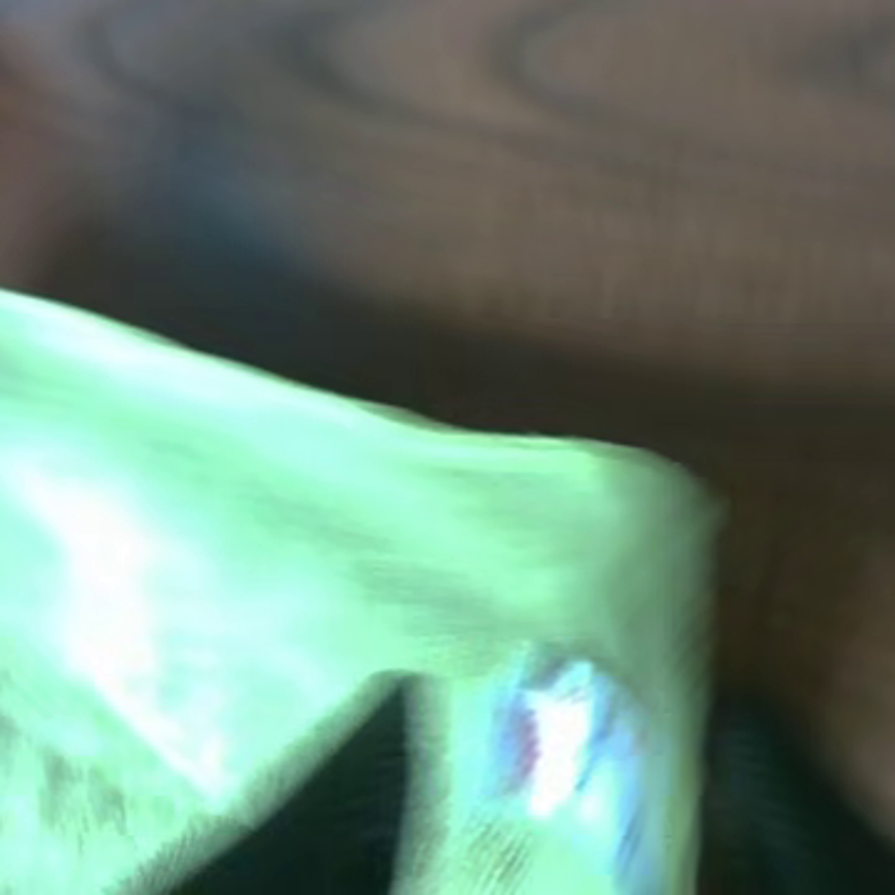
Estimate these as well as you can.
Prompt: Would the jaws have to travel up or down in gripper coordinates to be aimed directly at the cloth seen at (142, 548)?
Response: Down

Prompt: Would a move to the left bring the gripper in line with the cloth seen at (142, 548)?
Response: Yep

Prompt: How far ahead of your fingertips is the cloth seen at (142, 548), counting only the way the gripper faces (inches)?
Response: 5.1 inches

